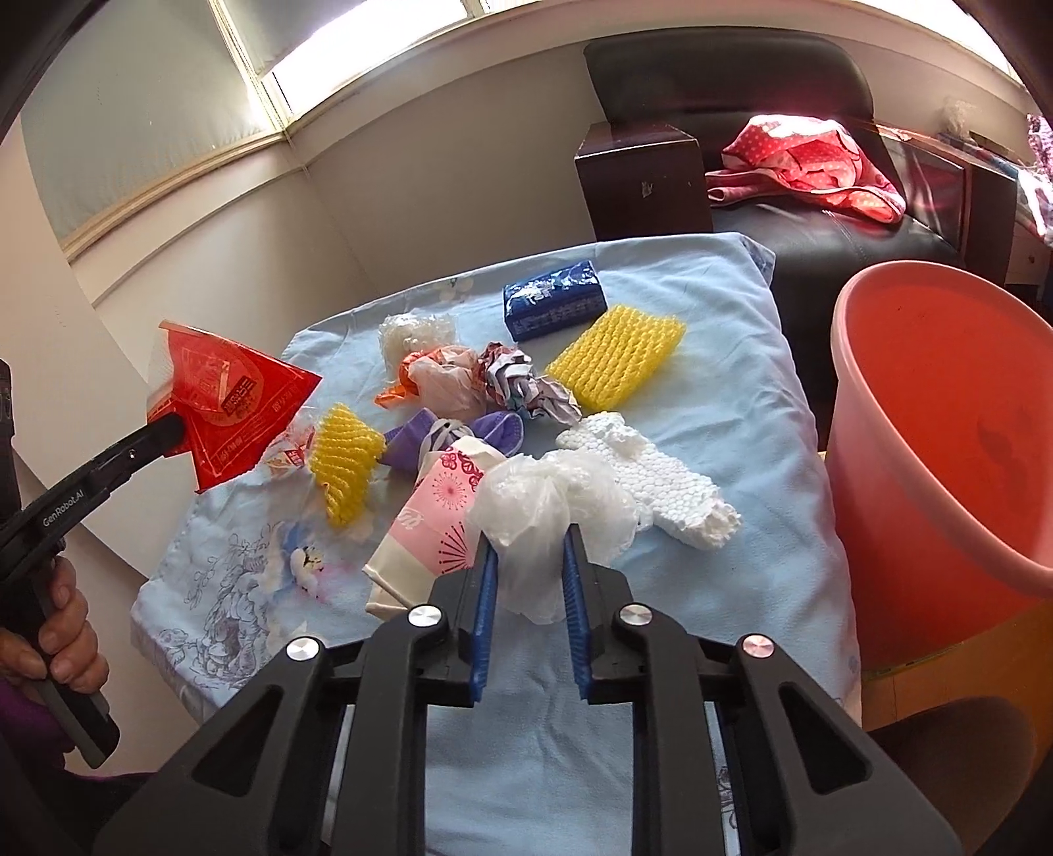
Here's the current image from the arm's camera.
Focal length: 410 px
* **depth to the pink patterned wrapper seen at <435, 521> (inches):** 6.3
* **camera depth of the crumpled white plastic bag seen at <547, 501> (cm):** 11.5
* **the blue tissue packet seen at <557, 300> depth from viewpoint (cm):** 27.8
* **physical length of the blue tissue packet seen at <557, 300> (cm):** 7.4
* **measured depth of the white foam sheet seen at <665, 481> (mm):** 164
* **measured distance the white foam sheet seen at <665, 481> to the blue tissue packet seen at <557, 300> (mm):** 166
